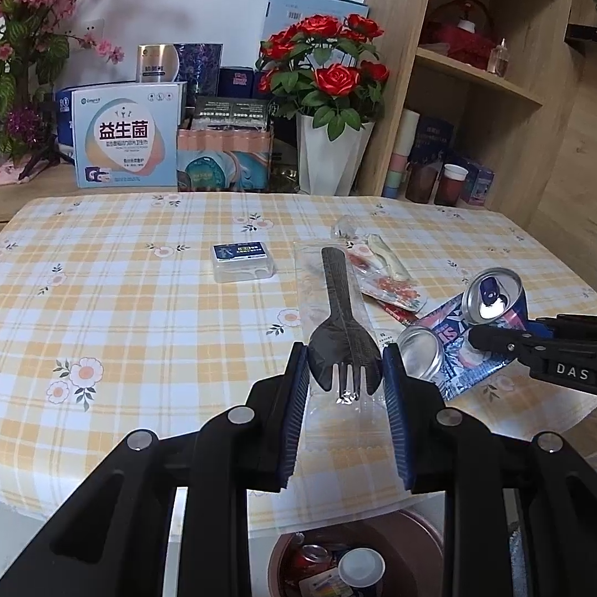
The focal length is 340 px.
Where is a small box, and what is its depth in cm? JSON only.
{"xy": [236, 262], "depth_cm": 41.7}
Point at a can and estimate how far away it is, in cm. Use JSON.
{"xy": [491, 294], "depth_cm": 25.3}
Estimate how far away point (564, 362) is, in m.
0.16
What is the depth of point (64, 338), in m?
0.27
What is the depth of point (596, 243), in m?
0.72
